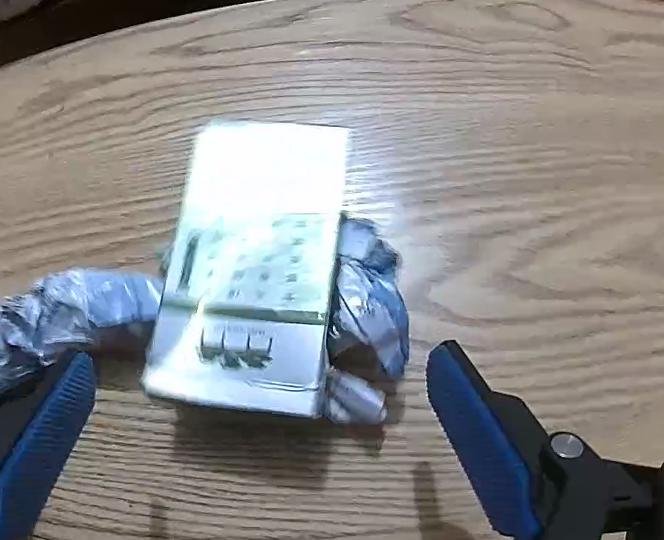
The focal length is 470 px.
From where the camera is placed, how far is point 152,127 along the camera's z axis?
0.730 ft

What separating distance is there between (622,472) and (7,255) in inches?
10.00

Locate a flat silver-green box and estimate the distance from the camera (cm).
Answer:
(255, 263), 14.2 cm

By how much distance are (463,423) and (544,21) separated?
0.853 ft

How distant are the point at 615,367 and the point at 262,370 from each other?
13.6 centimetres

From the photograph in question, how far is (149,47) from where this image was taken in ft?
0.830

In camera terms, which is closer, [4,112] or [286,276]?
[286,276]

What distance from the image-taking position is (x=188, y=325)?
13.9 centimetres

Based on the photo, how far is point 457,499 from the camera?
14.5cm

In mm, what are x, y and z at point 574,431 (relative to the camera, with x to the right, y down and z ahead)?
(91, 61, 151)

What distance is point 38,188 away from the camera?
211 mm

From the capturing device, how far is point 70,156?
0.219 m

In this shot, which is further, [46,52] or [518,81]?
[46,52]

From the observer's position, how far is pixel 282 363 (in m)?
0.130

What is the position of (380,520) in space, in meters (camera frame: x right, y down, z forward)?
(0.019, 0.085, 0.144)

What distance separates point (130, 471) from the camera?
152 mm

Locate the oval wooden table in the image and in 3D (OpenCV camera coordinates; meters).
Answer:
(603, 202), at (0.127, -0.027, 0.190)

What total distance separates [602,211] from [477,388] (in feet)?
0.454

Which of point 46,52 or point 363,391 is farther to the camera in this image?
point 46,52
